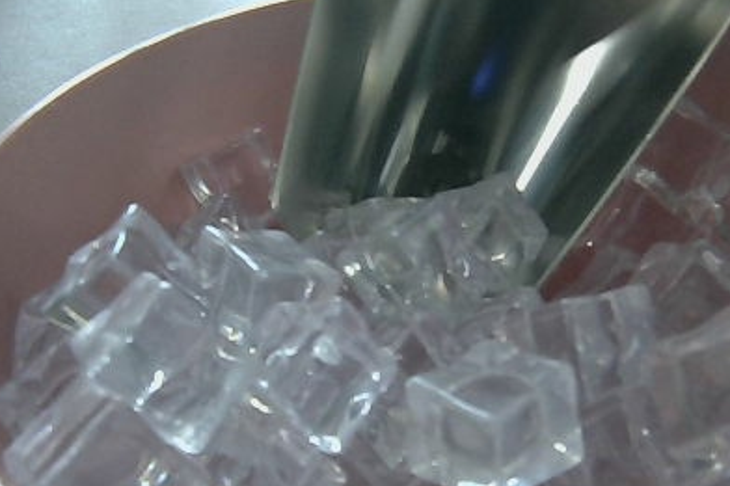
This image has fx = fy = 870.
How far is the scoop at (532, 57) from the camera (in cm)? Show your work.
Real size ≈ 9.0 cm
Endpoints: (308, 29), (692, 78)
Size in the image = √((692 - 308)² + (78 - 29)²) = 387 px
Depth = focal length × real size / size in the image = 870 × 9.0 / 387 = 20.2 cm
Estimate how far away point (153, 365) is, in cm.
17.2
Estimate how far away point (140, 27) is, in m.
0.458
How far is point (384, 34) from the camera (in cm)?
19.6
